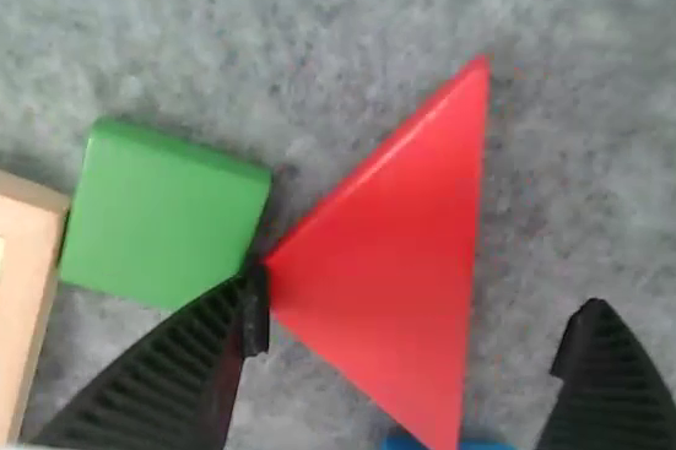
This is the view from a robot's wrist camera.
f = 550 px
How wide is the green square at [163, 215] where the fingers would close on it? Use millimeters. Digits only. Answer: 36
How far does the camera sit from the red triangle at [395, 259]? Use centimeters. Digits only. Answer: 11.5
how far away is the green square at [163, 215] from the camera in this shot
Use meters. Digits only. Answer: 0.111
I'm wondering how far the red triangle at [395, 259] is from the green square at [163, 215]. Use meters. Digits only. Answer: 0.048
